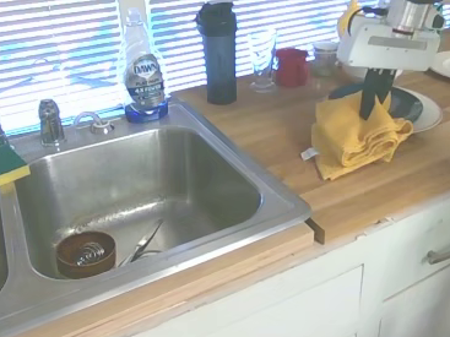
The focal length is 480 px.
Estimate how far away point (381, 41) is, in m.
0.803
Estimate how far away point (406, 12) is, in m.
0.773
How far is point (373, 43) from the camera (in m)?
0.793
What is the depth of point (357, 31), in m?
0.771
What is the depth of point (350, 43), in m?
0.781
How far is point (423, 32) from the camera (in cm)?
82.0
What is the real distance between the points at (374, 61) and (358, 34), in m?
0.066
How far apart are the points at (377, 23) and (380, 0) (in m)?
0.048
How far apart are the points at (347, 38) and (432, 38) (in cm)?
17.1
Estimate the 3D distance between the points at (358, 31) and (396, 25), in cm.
7.4
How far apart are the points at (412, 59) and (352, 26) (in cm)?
14.9
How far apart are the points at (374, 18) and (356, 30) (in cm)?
4.3
